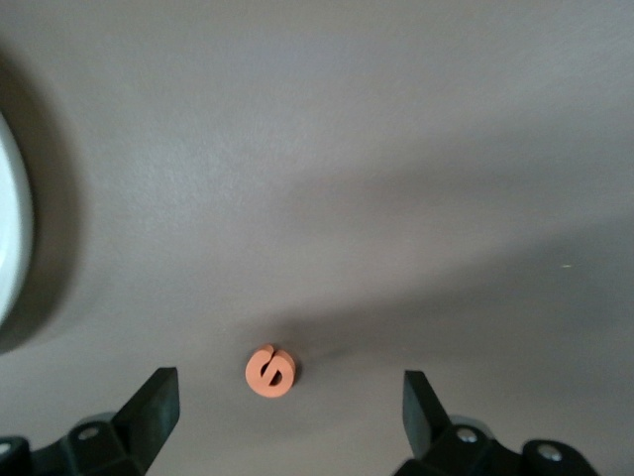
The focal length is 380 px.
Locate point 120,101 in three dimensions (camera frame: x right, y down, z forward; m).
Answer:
(-0.099, -0.069, 0.189)

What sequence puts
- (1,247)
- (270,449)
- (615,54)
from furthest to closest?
(270,449)
(1,247)
(615,54)

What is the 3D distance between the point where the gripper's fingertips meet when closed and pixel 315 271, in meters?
0.054

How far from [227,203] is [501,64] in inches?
5.62

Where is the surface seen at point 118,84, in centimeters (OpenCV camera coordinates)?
(-10.0, -7.7, 18.8)

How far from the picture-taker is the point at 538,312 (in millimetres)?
187

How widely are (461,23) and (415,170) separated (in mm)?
67

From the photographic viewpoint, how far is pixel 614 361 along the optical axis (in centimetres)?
18.7

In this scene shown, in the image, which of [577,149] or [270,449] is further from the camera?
[270,449]

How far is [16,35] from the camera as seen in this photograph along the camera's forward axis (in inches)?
7.44

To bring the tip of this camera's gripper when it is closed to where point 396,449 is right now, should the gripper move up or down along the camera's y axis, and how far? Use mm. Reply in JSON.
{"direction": "down", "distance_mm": 55}

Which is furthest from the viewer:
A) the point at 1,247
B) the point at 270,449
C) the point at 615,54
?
the point at 270,449

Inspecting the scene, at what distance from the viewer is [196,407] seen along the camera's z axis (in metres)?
0.215

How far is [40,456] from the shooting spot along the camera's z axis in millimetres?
104

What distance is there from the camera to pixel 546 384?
19.3cm

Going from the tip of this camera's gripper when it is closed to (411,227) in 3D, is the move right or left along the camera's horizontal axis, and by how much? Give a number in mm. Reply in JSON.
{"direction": "right", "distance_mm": 55}

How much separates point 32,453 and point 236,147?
0.454 ft

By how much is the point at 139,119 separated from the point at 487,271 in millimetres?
188

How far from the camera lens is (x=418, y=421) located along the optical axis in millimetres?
124

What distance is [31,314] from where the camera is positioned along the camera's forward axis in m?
0.215

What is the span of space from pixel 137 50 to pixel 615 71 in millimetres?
219

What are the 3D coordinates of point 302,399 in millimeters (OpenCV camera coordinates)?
(-9, 86, 207)

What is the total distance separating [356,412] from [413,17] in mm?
197

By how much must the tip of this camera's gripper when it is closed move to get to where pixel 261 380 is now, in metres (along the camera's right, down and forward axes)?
(-0.020, 0.014, 0.036)

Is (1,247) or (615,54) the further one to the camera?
(1,247)

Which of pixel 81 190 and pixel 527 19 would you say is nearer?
pixel 527 19

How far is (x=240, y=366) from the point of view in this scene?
0.208 m
